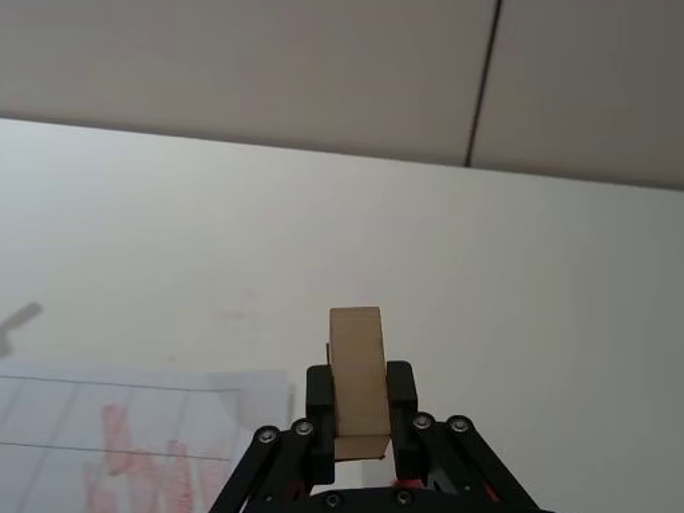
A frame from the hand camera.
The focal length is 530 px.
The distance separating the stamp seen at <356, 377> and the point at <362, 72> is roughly 33.4 cm.
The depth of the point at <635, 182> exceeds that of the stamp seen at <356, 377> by 29.5 cm.
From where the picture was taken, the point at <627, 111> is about 42.1 cm away.
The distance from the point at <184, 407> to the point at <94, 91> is 33.6 cm.
